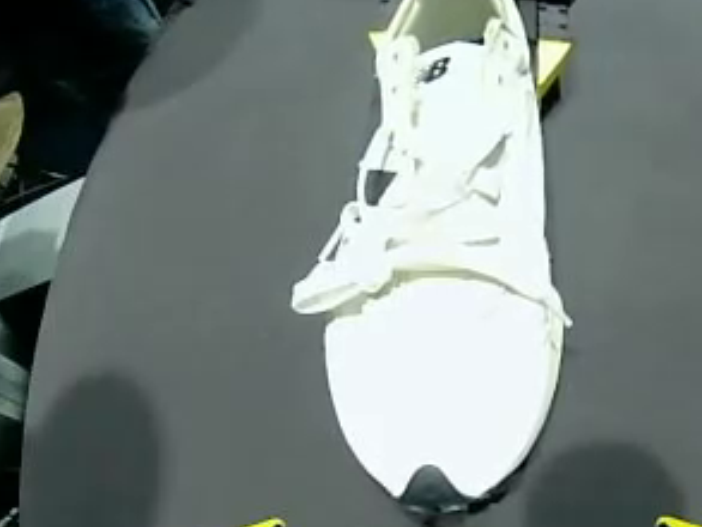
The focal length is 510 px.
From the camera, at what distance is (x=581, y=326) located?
229 mm

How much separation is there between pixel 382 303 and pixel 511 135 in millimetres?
104

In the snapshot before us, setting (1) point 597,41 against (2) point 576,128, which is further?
(1) point 597,41

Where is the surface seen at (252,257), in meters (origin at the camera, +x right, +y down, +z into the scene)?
(-0.061, -0.005, 0.312)

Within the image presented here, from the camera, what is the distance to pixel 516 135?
226 mm

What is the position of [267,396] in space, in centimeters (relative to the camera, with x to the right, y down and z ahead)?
(-4.6, 6.8, 25.9)

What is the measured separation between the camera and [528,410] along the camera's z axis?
16.6 cm

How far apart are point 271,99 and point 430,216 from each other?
24.1 cm

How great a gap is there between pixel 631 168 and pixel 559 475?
0.189m

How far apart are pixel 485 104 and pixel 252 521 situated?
23.4 centimetres

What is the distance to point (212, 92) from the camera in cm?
43.4

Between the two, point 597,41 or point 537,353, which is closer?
point 537,353

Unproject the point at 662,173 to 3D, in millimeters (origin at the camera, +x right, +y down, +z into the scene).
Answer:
(183, -62, 263)

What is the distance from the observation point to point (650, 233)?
24.4cm

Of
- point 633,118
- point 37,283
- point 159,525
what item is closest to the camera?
point 159,525

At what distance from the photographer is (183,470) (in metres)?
0.251

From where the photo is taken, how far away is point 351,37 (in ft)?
1.381

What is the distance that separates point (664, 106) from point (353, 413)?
0.949 ft

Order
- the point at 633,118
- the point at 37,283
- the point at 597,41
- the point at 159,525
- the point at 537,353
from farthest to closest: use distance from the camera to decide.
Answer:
the point at 37,283 > the point at 597,41 > the point at 633,118 > the point at 159,525 > the point at 537,353

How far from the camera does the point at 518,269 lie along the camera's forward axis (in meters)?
0.181

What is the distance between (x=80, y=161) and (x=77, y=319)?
1901 mm

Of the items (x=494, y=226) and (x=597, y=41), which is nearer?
(x=494, y=226)

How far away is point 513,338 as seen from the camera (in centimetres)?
17.4
